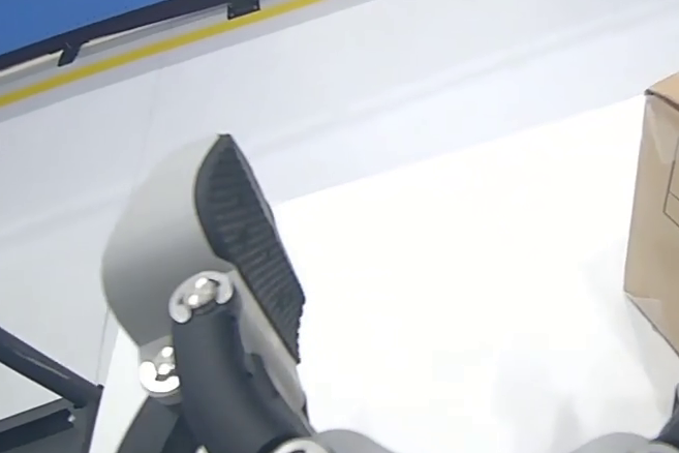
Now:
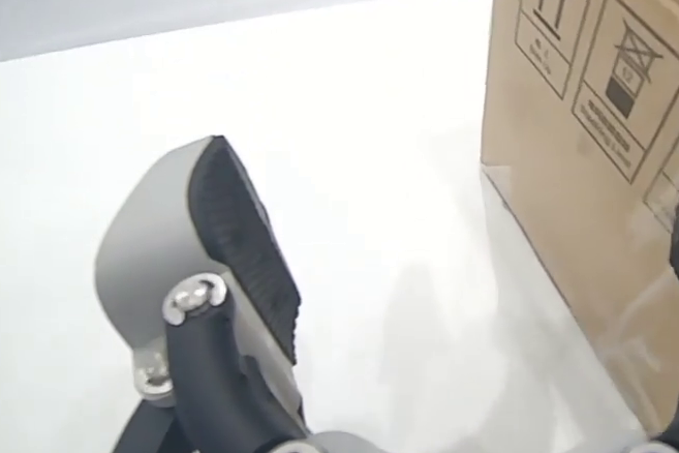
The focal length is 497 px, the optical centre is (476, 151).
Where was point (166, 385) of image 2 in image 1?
on the gripper
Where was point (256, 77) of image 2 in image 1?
[407, 221]
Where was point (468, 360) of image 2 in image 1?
out of view
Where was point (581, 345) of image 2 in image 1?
out of view
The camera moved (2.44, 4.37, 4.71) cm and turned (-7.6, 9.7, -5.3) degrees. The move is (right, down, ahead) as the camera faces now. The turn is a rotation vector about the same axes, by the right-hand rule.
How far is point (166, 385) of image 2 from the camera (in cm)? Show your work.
In image 1: it moves with the camera, so can't triangulate
Depth by eye ≈ 8.0 cm
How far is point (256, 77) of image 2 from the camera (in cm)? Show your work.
In image 1: (407, 221)
Lens distortion: small
With the camera's turn undone = (407, 221) rotated by (7.6, -9.7, 5.3) degrees = (316, 145)
Parallax in y = 145 − 77 = 68 px
Pixels from centre = 145 − 151 = -6 px
Depth = (focal length × move down − pixels from centre × move ahead) / parallax = (497 × 4.37 − (-6) × 4.71) / 68 = (2171.89 − (-28.26)) / 68 = 2200.15 / 68 = 32.4 cm
